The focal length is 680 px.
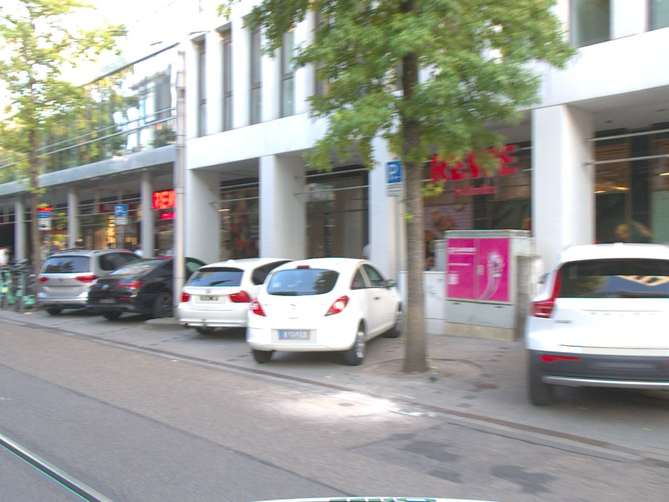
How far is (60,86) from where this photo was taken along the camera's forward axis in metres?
19.4

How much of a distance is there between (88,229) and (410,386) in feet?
96.2

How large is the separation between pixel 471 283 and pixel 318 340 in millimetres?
3610

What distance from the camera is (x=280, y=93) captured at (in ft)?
56.8

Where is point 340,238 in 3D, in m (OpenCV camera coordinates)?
(0.21, -0.42, 24.18)

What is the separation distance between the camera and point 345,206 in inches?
953

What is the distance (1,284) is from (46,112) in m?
5.34

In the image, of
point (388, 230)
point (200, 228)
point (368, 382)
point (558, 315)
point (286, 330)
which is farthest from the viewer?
point (200, 228)

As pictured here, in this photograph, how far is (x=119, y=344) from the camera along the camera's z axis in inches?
496

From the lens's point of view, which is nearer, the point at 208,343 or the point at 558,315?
the point at 558,315

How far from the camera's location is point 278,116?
17253mm

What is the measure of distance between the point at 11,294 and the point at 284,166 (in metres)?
9.20

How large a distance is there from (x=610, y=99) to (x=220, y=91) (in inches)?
455

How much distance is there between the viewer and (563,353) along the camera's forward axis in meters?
6.53

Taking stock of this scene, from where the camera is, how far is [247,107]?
719 inches

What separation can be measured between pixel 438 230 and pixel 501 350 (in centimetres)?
777

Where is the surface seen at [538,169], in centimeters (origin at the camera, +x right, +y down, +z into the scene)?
(353, -135, 1162)

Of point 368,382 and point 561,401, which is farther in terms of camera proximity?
point 368,382

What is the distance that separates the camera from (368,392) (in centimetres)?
815

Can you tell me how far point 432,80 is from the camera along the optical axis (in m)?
7.89

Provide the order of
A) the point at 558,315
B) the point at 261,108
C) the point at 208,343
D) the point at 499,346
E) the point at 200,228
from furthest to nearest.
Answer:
the point at 200,228, the point at 261,108, the point at 208,343, the point at 499,346, the point at 558,315

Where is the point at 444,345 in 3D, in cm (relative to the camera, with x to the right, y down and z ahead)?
(180, 147, 1100)

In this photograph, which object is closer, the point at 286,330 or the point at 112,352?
the point at 286,330
